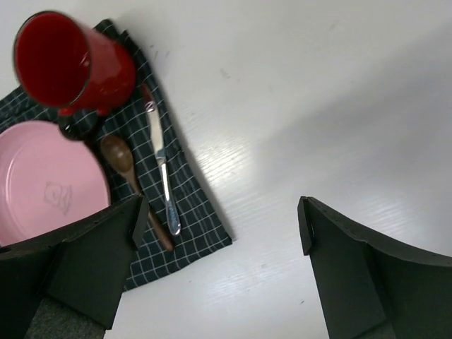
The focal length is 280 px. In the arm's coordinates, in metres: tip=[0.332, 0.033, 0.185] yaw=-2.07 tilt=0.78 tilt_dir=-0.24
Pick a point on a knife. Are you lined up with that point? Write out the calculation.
Knife: pixel (151, 107)
Where the gripper would land if lowered vertically: (265, 167)
Gap right in the image ≈ -0.134 m
Gap up in the image ≈ 0.067 m
Image right, in the arm's axes = (cos(yaw), sin(yaw)) = (cos(-2.07), sin(-2.07)) = (-0.479, -0.878)
Image up, in the arm's axes = (-sin(yaw), cos(yaw)) = (0.878, -0.479)
Move = gap right × image right + gap up × image up = -0.134 × (-0.479, -0.878) + 0.067 × (0.878, -0.479) = (0.123, 0.086) m
Target = tip + move = (0.332, 0.033) + (0.123, 0.086) = (0.455, 0.119) m
Length of the move = √(0.123² + 0.086²) = 0.150 m
Lined up (within 0.02 m)? 0.150 ≥ 0.02, so no
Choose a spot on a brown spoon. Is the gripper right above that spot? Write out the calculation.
Brown spoon: pixel (115, 150)
Where the gripper would land if lowered vertically: (265, 167)
Gap right in the image ≈ -0.178 m
Gap up in the image ≈ 0.017 m
Image right, in the arm's axes = (cos(yaw), sin(yaw)) = (cos(-2.07), sin(-2.07)) = (-0.479, -0.878)
Image up, in the arm's axes = (-sin(yaw), cos(yaw)) = (0.878, -0.479)
Move = gap right × image right + gap up × image up = -0.178 × (-0.479, -0.878) + 0.017 × (0.878, -0.479) = (0.100, 0.148) m
Target = tip + move = (0.332, 0.033) + (0.100, 0.148) = (0.432, 0.181) m
Length of the move = √(0.100² + 0.148²) = 0.179 m
Lined up (within 0.02 m)? 0.179 ≥ 0.02, so no
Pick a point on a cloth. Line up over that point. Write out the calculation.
Cloth: pixel (203, 236)
Where the gripper would land if lowered vertically: (265, 167)
Gap right in the image ≈ -0.071 m
Gap up in the image ≈ -0.084 m
Image right, in the arm's axes = (cos(yaw), sin(yaw)) = (cos(-2.07), sin(-2.07)) = (-0.479, -0.878)
Image up, in the arm's axes = (-sin(yaw), cos(yaw)) = (0.878, -0.479)
Move = gap right × image right + gap up × image up = -0.071 × (-0.479, -0.878) + (-0.084) × (0.878, -0.479) = (-0.040, 0.103) m
Target = tip + move = (0.332, 0.033) + (-0.040, 0.103) = (0.292, 0.136) m
Length of the move = √((-0.040)² + 0.103²) = 0.110 m
Lined up to begin with (within 0.02 m)? 0.110 ≥ 0.02, so no
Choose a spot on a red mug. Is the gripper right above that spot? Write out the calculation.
Red mug: pixel (69, 67)
Where the gripper would land if lowered vertically: (265, 167)
Gap right in the image ≈ -0.220 m
Gap up in the image ≈ 0.113 m
Image right, in the arm's axes = (cos(yaw), sin(yaw)) = (cos(-2.07), sin(-2.07)) = (-0.479, -0.878)
Image up, in the arm's axes = (-sin(yaw), cos(yaw)) = (0.878, -0.479)
Move = gap right × image right + gap up × image up = -0.220 × (-0.479, -0.878) + 0.113 × (0.878, -0.479) = (0.205, 0.139) m
Target = tip + move = (0.332, 0.033) + (0.205, 0.139) = (0.537, 0.172) m
Length of the move = √(0.205² + 0.139²) = 0.248 m
Lined up (within 0.02 m)? 0.248 ≥ 0.02, so no
